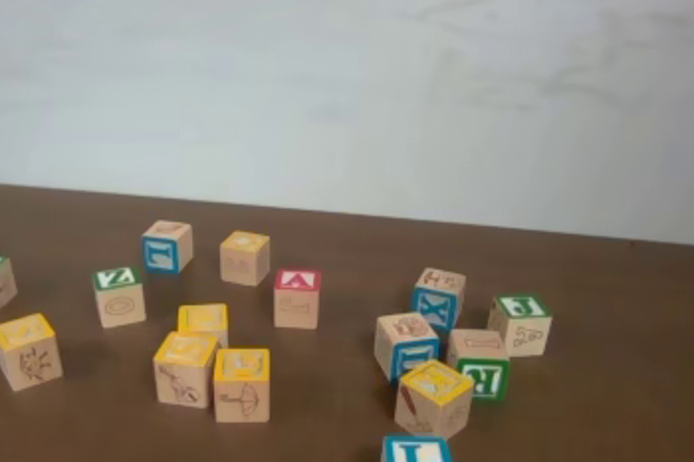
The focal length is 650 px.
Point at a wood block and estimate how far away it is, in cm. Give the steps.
Location: (26, 349)
Opposite edges: (19, 320), (37, 383)
Span in the image = √((37 - 19)² + (383 - 320)²) = 66 px
True span ≈ 4.0 cm
Distance = focal length × true span / span in the image = 650 × 4.0 / 66 = 39.4 cm
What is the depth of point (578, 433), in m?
0.367
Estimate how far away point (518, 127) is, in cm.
56.6
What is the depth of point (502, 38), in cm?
53.1
